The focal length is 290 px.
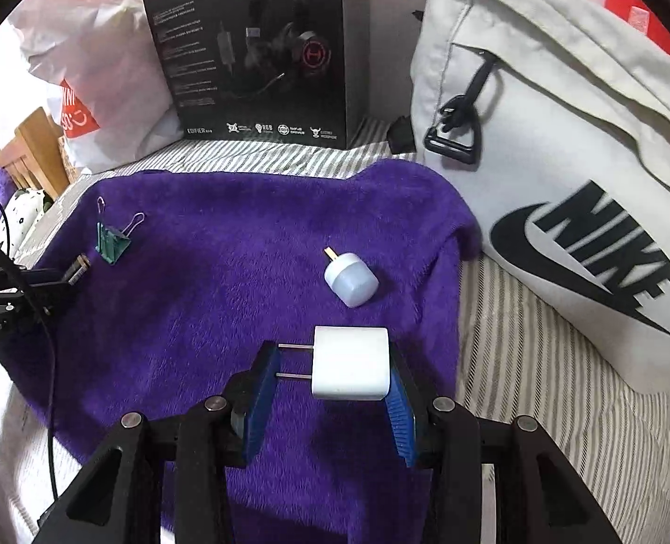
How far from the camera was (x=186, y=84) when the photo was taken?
0.233 metres

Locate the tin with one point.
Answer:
(77, 269)

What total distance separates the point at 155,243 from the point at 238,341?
11.8 cm

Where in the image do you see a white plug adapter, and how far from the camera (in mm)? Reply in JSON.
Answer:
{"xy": [351, 363], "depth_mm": 100}

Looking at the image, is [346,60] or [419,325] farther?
[346,60]

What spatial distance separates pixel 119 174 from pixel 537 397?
0.475 metres

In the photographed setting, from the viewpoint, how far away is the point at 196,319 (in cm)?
16.0

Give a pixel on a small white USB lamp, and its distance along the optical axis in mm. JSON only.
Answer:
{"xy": [351, 280], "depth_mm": 148}

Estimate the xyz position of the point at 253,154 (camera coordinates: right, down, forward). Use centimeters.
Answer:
(-8.2, -12.0, 26.9)

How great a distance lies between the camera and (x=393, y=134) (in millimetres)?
265

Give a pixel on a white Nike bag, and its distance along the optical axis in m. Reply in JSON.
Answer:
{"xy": [559, 182], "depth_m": 0.106}

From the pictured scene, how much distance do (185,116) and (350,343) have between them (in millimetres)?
324

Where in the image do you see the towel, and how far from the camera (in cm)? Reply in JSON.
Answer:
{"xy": [231, 261], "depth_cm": 18.4}

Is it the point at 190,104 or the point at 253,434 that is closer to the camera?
the point at 253,434

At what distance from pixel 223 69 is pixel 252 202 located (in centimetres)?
15.7

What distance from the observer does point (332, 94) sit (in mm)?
218

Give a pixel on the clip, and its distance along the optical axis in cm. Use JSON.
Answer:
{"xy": [112, 243], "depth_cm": 18.2}

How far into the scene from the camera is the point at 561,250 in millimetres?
121

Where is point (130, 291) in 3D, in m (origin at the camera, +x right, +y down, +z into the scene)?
(-0.150, 0.014, 0.173)

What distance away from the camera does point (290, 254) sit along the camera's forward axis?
0.601 ft

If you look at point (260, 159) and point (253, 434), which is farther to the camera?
point (260, 159)

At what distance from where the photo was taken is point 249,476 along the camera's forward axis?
0.360 ft

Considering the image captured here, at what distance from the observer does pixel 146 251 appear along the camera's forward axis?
0.194 metres
